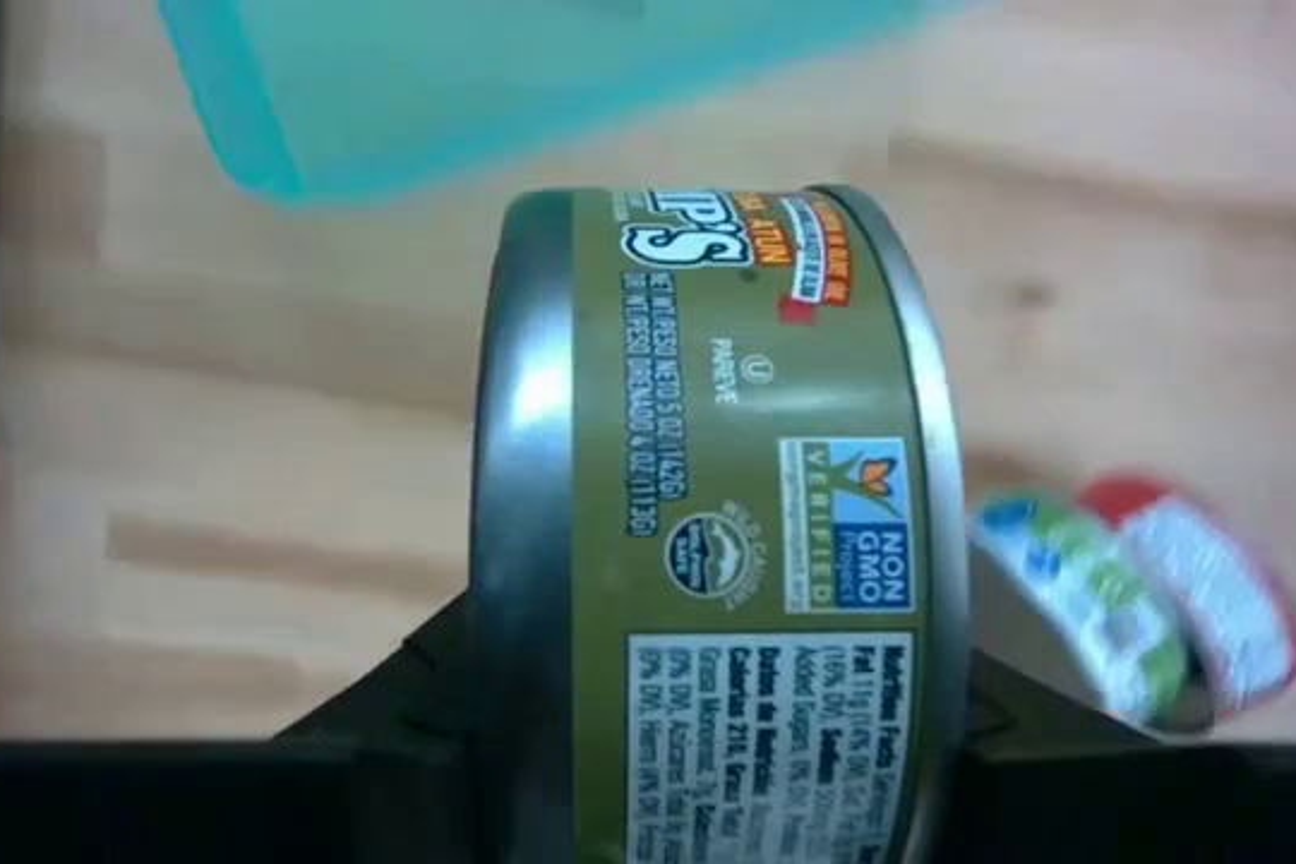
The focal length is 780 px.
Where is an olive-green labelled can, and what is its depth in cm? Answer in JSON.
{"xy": [726, 481], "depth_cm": 5.7}
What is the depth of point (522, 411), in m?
0.060
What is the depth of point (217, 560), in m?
0.273
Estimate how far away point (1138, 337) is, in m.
0.305
